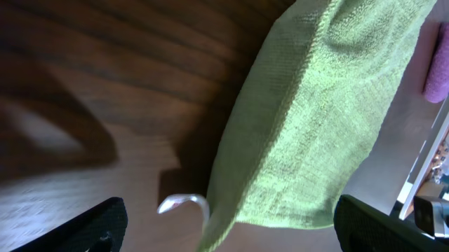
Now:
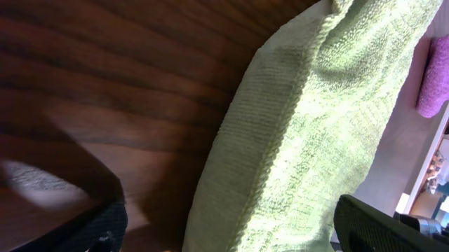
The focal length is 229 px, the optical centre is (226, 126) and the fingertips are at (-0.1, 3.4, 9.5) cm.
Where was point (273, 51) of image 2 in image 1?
[291, 19]
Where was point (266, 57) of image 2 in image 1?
[284, 25]
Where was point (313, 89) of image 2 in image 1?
[323, 58]
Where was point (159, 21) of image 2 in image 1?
out of view
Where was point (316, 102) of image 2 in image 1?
[325, 71]
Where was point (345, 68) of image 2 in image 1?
[353, 42]
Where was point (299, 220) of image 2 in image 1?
[305, 187]
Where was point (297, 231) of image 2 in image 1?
[303, 197]
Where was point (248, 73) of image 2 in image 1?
[267, 39]
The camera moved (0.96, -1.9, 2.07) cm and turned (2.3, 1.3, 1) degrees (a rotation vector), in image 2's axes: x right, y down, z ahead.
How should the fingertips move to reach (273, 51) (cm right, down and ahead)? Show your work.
Match in image 1: (291, 19)
Lens distortion: small
Without the rotation = (291, 19) rotated by (-2.3, -1.3, -1) degrees = (283, 30)
Shift in y = 30 - 51 = -21 px
Pixels from centre = 30 - 126 = -96 px
Depth = (focal length * move down - pixels from centre * move ahead) / shift = (229 * (-1.9) - (-96) * 2.07) / (-21) = (-435.1 - (-198.72)) / (-21) = -236.38 / (-21) = 11.3 cm
Right of the camera = (x - centre x) * depth / focal length = (273 - 226) * 11.3 / 229 = 2.3 cm
Down from the camera = (y - centre y) * depth / focal length = (51 - 126) * 11.3 / 229 = -3.7 cm
Offset = (right, down, depth) - fingertips = (2.3, -3.7, 11.3) - (-0.1, 3.4, 9.5) = (2.4, -7.1, 1.8) cm
Between the fingers? no
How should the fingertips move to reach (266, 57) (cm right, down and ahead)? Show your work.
Match in image 1: (284, 25)
Lens distortion: small
Without the rotation = (284, 25) rotated by (-2.3, -1.3, -1) degrees = (276, 35)
Shift in y = 35 - 57 = -22 px
Pixels from centre = 35 - 126 = -91 px
Depth = (focal length * move down - pixels from centre * move ahead) / shift = (229 * (-1.9) - (-91) * 2.07) / (-22) = (-435.1 - (-188.37)) / (-22) = -246.73 / (-22) = 11.2 cm
Right of the camera = (x - centre x) * depth / focal length = (266 - 226) * 11.2 / 229 = 2.0 cm
Down from the camera = (y - centre y) * depth / focal length = (57 - 126) * 11.2 / 229 = -3.4 cm
Offset = (right, down, depth) - fingertips = (2.0, -3.4, 11.2) - (-0.1, 3.4, 9.5) = (2.1, -6.8, 1.7) cm
Between the fingers? no
